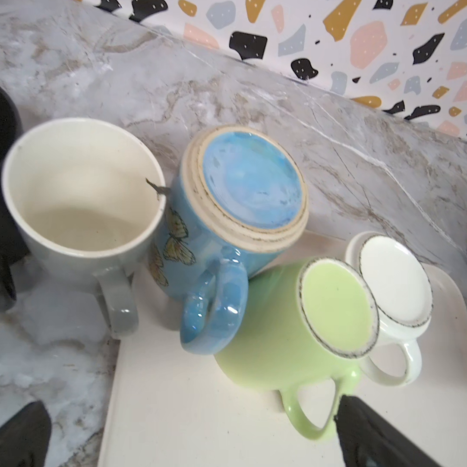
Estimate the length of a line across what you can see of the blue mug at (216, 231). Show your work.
True size ≈ 13.0 cm
Edge pixels: (172, 298), (276, 143)
Size in pixels = √((276 - 172)² + (298 - 143)²) = 187 px
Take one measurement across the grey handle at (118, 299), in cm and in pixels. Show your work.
True size ≈ 3.4 cm
Edge pixels: (110, 268), (127, 335)
Size in pixels = √((127 - 110)² + (335 - 268)²) = 69 px
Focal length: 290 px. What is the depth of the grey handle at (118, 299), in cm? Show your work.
Distance from the camera = focal length × true size / size in pixels = 290 × 3.4 / 69 = 14.3 cm
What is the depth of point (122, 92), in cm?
32.0
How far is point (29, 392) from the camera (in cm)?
19.2
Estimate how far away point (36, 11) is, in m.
0.33
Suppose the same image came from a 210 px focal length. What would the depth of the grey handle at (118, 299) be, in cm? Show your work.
Distance from the camera = focal length × true size / size in pixels = 210 × 3.4 / 69 = 10.3 cm
